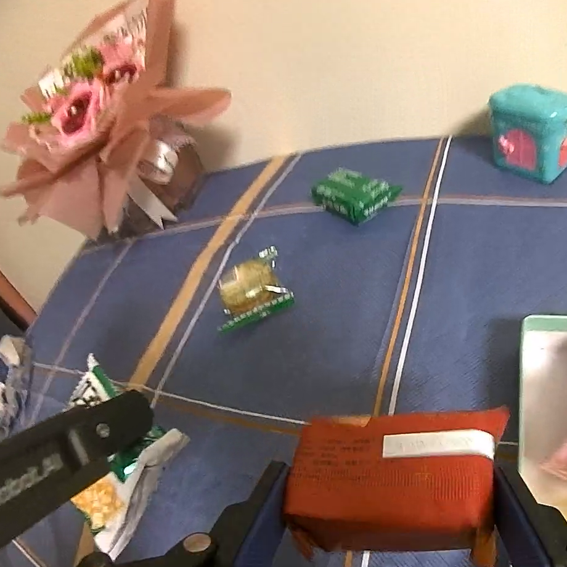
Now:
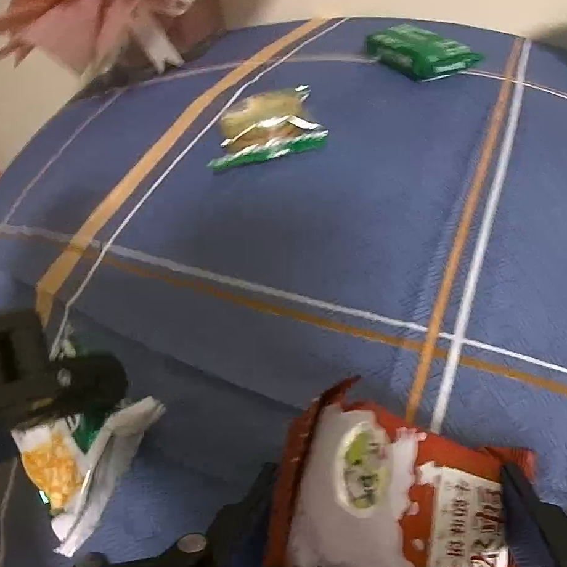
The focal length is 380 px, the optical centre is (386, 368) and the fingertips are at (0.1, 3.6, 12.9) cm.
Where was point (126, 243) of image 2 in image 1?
[173, 390]
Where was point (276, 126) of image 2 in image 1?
[257, 294]
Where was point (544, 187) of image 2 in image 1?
[452, 297]
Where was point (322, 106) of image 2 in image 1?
[287, 262]
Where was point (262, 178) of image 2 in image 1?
[255, 336]
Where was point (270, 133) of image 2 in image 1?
[255, 300]
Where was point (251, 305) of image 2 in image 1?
[263, 428]
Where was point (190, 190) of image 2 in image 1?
[210, 348]
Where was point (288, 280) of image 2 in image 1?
[281, 409]
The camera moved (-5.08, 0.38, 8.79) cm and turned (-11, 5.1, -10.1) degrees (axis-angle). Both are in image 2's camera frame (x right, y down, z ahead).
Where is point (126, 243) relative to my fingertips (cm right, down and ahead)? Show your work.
Same point in image 1: (173, 390)
Lens distortion: too large to triangulate
Depth by eye ≈ 17.1 cm
Right of the camera ≈ -14.9 cm
Down from the camera ≈ -7.2 cm
Offset = (right, down, depth) - fingertips = (-14.9, -7.2, 17.1) - (0.1, 3.6, 12.9) = (-15.0, -10.8, 4.2) cm
Between the fingers? no
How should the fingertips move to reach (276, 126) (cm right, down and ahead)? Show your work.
Same point in image 1: (257, 294)
Lens distortion: too large to triangulate
Depth by eye ≈ 17.4 cm
Right of the camera ≈ -6.2 cm
Down from the camera ≈ -13.6 cm
Offset = (right, down, depth) - fingertips = (-6.2, -13.6, 17.4) - (0.1, 3.6, 12.9) = (-6.3, -17.2, 4.5) cm
Between the fingers? no
